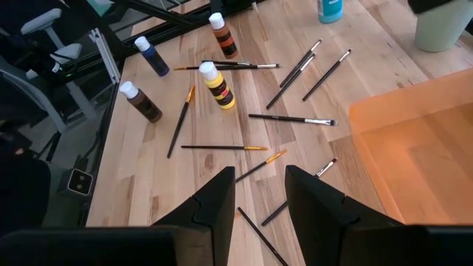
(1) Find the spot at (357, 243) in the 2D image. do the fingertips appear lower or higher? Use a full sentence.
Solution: In the 2D image, the fingertips appear higher than the spot at (357, 243).
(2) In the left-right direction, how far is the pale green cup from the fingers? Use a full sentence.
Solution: The lateral shift required before the jaws line up with the pale green cup is 28.1 cm right.
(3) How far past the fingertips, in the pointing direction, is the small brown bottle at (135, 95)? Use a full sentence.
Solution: Only counting the approach direction, the small brown bottle at (135, 95) is forward of the fingertip plane by 35.6 cm.
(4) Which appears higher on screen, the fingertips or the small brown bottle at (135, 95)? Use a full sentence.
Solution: In the image, the small brown bottle at (135, 95) appears higher than the fingertips.
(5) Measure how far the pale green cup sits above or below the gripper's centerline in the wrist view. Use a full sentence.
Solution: Viewed through the wrist-mounted camera, the pale green cup is displaced vertically from the gripper's boresight by 8.3 cm up.
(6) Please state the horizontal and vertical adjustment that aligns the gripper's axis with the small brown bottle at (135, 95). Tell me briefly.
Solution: You'd move 21.3 cm left and 3.8 cm down.
